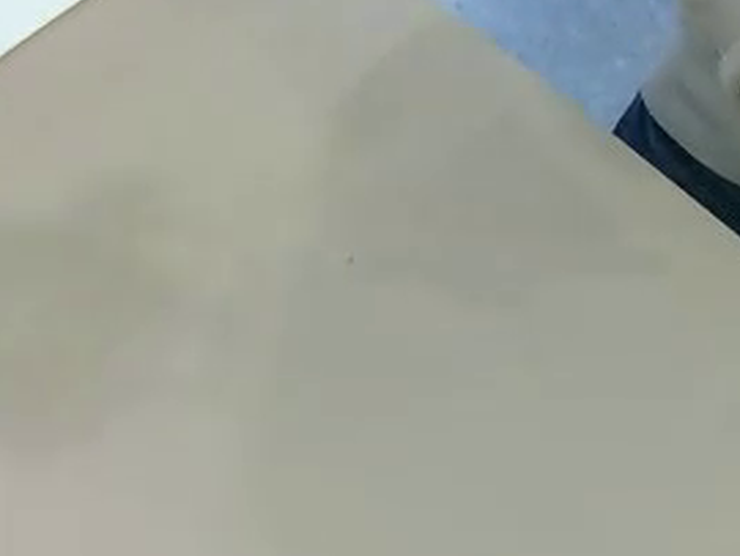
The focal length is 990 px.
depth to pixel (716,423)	51.2 centimetres
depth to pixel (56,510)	50.5 centimetres
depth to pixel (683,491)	49.3 centimetres
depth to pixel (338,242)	57.7 centimetres
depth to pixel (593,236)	57.3 centimetres
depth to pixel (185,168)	60.9 centimetres
